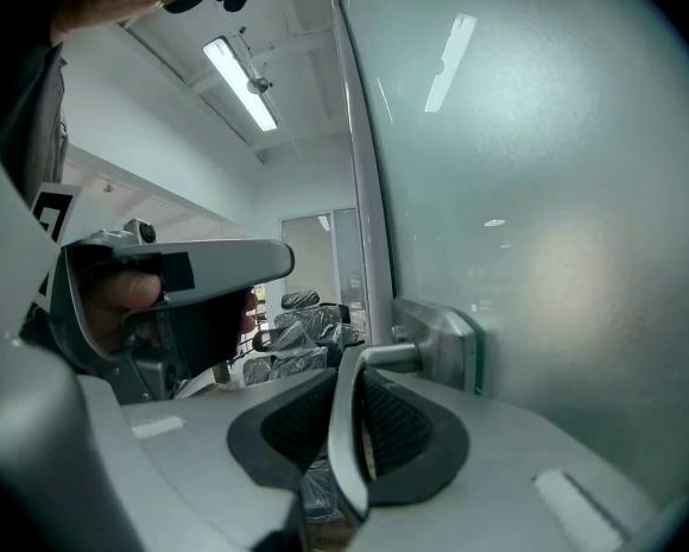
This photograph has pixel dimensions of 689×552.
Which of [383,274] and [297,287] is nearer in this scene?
[383,274]

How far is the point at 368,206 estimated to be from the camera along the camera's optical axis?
0.246 m

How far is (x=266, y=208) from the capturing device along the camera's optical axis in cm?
327.2

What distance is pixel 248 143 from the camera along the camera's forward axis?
270.1 cm

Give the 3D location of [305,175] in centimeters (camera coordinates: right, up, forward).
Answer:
(-74.6, 191.4, 318.1)

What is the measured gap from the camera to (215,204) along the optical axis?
7.408ft

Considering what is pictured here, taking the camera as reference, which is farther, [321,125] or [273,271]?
[321,125]

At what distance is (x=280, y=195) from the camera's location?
323.8cm

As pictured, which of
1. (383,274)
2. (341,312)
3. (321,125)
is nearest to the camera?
(383,274)

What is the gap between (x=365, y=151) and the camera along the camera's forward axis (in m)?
0.251

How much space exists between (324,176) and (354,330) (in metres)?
2.836

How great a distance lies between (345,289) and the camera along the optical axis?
3.231 metres

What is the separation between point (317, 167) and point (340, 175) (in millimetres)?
477

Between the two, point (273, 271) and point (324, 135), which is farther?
point (324, 135)

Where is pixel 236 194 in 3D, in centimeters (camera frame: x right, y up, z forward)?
(-184.4, 140.0, 272.3)

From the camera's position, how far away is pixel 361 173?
0.822 feet

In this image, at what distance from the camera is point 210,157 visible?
201.1 cm

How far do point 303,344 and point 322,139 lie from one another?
361.9cm

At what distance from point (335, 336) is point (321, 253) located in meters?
1.948

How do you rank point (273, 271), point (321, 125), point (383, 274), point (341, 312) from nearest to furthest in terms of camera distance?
point (273, 271) → point (383, 274) → point (341, 312) → point (321, 125)

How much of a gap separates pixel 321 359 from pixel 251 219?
3.219 meters

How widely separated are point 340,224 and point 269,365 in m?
2.690

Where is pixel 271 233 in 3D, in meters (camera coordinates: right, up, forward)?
(-1.381, 0.801, 3.263)
